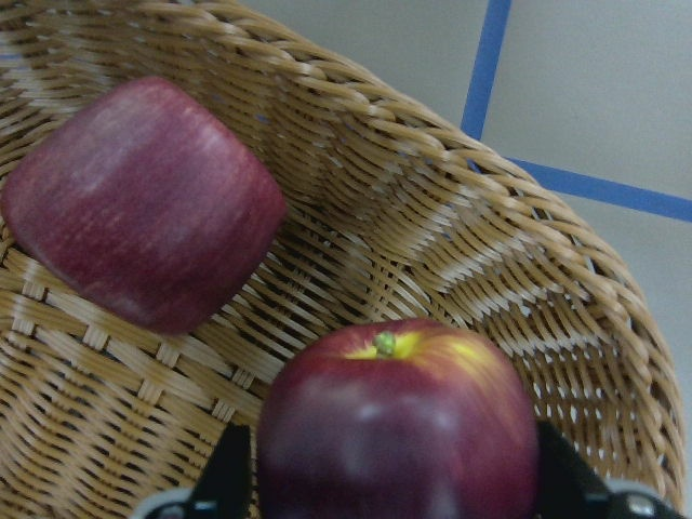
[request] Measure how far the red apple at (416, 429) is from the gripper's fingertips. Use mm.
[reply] Something like 42 millimetres.
